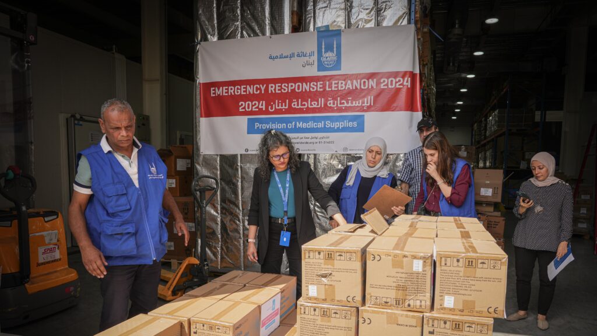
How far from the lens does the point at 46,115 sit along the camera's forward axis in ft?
16.7

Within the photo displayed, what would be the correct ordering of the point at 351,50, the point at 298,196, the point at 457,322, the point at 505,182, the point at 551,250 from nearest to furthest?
the point at 457,322 < the point at 298,196 < the point at 551,250 < the point at 351,50 < the point at 505,182

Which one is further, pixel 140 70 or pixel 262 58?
pixel 140 70

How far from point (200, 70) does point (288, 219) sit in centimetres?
228

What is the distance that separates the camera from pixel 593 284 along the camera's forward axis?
419cm

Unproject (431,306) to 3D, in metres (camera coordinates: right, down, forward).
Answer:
(0.47, 0.49, 1.26)

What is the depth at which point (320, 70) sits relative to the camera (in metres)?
3.58

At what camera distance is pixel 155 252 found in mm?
2012

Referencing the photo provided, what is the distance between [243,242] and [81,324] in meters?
1.61

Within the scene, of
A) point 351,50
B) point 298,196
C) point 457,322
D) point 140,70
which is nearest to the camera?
point 457,322

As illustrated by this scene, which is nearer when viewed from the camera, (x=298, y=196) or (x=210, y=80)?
(x=298, y=196)

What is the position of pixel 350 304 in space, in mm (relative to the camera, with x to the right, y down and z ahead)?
(191, 499, 1312)

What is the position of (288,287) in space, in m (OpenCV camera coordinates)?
(-0.06, 0.65, 1.96)

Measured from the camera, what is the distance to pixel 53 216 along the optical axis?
11.1 feet

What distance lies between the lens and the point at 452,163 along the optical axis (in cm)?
251

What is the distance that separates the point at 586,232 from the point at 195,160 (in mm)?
7410

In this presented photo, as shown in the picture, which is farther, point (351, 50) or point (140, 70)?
point (140, 70)

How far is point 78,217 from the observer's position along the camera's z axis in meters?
1.86

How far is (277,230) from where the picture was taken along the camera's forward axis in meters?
2.49

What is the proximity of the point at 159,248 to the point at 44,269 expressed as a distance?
1.97 metres

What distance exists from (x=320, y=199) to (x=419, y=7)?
216cm

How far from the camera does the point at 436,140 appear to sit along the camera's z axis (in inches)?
98.8

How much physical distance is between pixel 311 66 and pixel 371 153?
4.08 feet
